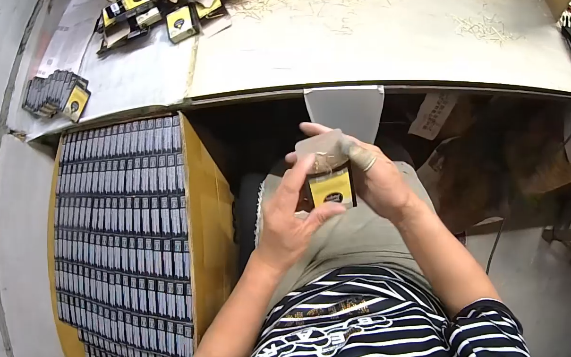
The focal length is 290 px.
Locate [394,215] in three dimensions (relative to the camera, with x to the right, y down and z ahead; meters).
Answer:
(0.129, 0.044, 0.327)

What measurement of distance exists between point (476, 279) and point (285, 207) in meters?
0.269

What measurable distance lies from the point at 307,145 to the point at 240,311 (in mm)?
225

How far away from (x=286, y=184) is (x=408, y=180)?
1.142 ft

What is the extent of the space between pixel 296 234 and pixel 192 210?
0.213 m

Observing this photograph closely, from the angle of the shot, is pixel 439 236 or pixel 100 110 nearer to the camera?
pixel 439 236

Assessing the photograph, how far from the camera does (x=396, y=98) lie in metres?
0.894

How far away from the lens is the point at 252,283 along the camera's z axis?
346mm

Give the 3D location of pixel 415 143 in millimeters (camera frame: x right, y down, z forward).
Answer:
(398, -106, 825)

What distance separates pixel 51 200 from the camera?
505 millimetres

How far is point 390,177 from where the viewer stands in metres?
0.301

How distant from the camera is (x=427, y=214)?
1.044 ft

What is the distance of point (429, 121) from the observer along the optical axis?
2.529 ft

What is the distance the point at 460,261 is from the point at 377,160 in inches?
6.93

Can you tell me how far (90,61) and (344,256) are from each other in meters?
0.673

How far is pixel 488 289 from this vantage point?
297mm

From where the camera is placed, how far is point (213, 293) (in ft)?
1.585

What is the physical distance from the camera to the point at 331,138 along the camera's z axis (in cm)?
31.1

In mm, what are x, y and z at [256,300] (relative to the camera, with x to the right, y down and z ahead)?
(-37, 156, 346)
